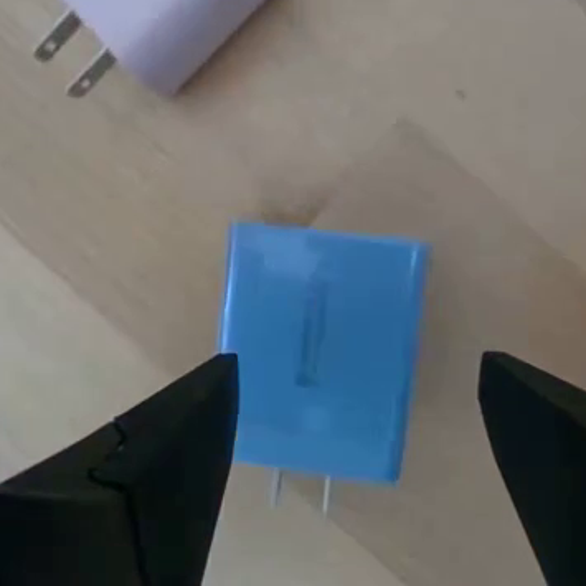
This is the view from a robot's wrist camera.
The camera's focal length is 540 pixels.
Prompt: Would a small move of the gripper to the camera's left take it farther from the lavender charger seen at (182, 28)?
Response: no

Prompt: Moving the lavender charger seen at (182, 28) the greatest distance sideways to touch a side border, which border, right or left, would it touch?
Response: right

